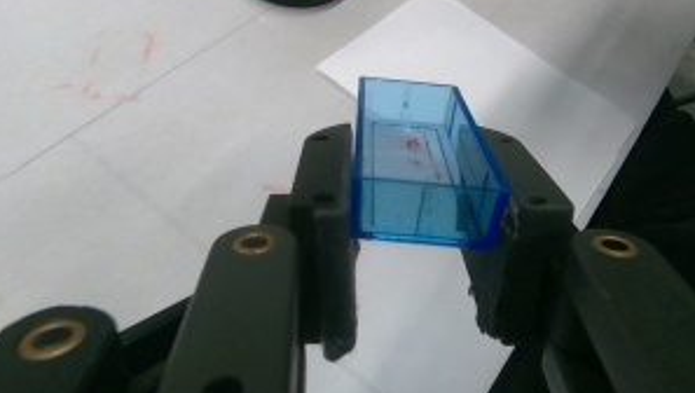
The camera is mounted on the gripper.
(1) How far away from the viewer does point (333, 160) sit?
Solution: Approximately 10.1 centimeters.
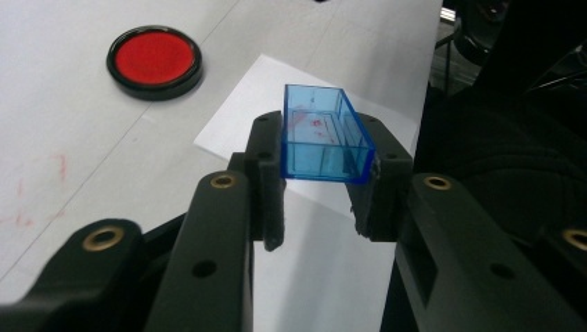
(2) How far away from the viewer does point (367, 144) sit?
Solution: Approximately 8.6 centimeters.
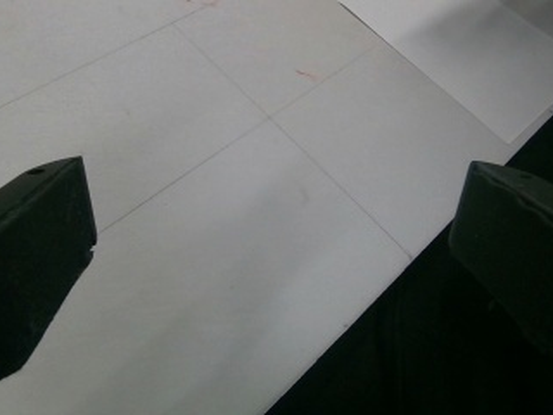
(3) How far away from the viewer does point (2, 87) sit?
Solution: Approximately 19.2 centimeters.
